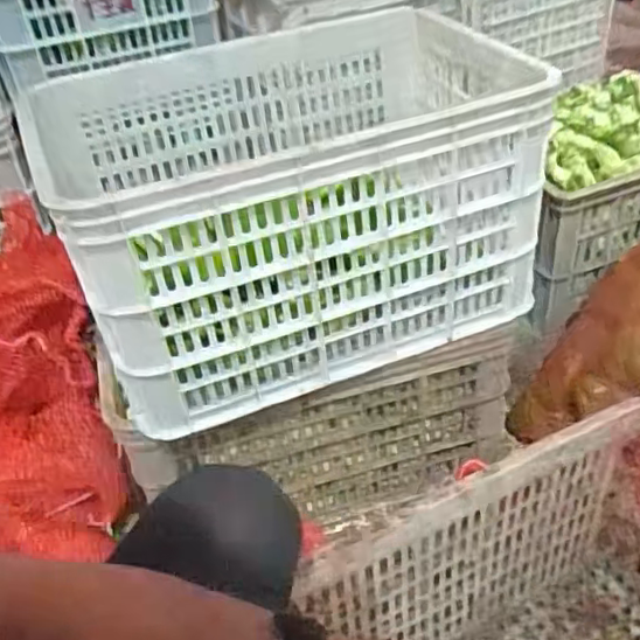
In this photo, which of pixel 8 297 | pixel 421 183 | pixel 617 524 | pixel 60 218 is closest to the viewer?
pixel 60 218

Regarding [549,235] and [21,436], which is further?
[549,235]

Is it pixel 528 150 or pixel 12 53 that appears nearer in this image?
pixel 528 150

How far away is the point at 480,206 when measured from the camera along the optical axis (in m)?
0.783

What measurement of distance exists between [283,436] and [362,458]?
0.413 feet

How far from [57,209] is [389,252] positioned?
0.324 meters

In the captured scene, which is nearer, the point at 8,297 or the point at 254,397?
the point at 254,397

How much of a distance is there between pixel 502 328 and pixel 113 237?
0.479m

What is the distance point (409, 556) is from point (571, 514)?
0.765 feet

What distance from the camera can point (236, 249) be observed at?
70.8 centimetres

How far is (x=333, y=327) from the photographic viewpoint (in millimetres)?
807

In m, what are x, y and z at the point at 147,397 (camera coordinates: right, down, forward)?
(-0.180, 0.084, 0.773)

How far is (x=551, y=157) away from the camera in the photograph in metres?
1.189

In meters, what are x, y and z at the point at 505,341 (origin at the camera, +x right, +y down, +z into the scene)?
(0.235, 0.029, 0.900)

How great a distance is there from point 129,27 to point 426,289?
575 millimetres

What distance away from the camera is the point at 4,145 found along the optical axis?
106.0 cm

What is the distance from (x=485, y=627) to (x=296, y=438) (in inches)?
13.07

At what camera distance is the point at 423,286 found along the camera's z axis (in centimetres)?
81.4

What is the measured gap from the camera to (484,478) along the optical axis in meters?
0.707

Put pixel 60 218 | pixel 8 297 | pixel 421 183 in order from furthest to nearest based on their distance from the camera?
pixel 8 297 → pixel 421 183 → pixel 60 218

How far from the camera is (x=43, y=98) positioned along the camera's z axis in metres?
0.899

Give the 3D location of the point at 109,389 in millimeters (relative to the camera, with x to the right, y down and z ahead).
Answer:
(-254, 87, 892)

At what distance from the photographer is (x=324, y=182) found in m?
0.698
